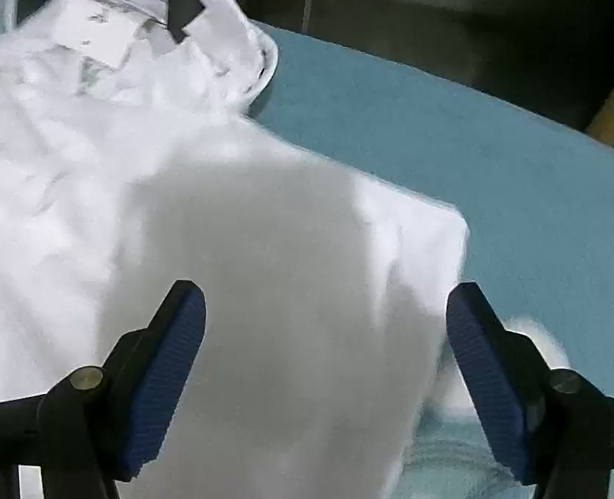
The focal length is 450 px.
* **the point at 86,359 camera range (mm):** 167
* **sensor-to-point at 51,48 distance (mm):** 272
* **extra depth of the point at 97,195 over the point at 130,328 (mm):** 40
